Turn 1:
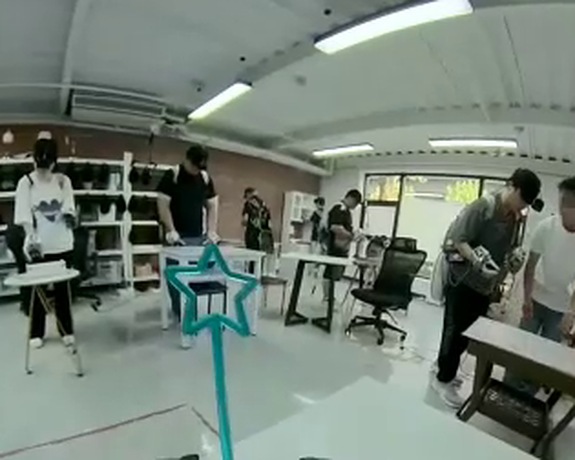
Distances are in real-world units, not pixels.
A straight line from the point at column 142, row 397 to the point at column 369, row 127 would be 502 centimeters long.
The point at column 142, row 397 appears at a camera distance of 135 centimeters.
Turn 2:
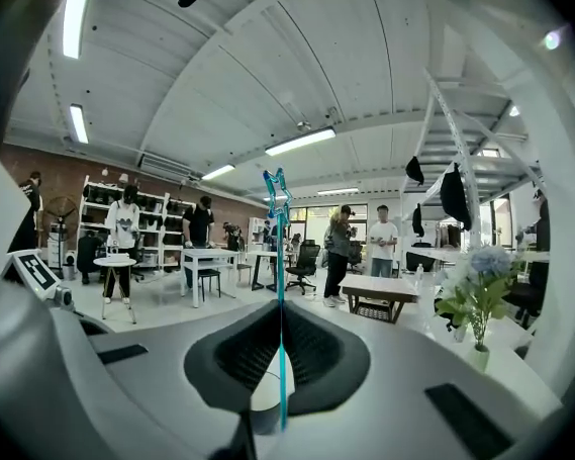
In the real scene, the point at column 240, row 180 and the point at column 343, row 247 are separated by 429 centimeters, point to point.
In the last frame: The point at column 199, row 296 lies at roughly 239 centimeters from the camera.
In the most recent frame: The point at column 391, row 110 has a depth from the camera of 177 centimeters.
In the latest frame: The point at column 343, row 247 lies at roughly 258 centimeters from the camera.
